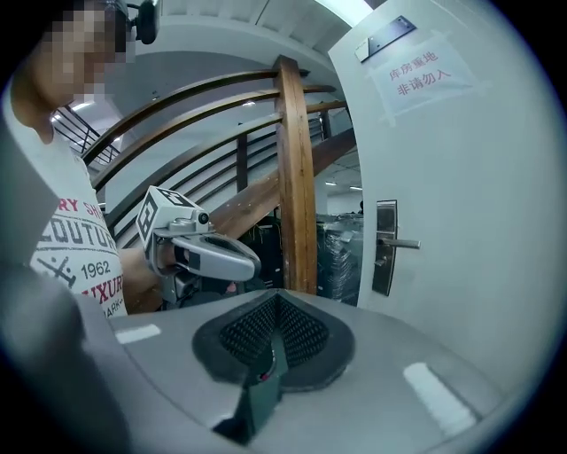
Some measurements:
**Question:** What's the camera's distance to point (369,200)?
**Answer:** about 443 mm

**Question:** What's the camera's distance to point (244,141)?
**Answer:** about 1918 mm

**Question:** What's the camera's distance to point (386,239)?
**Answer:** about 362 mm

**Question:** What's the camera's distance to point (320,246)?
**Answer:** about 1198 mm

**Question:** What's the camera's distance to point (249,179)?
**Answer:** about 2037 mm

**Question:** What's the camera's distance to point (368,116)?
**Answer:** about 372 mm

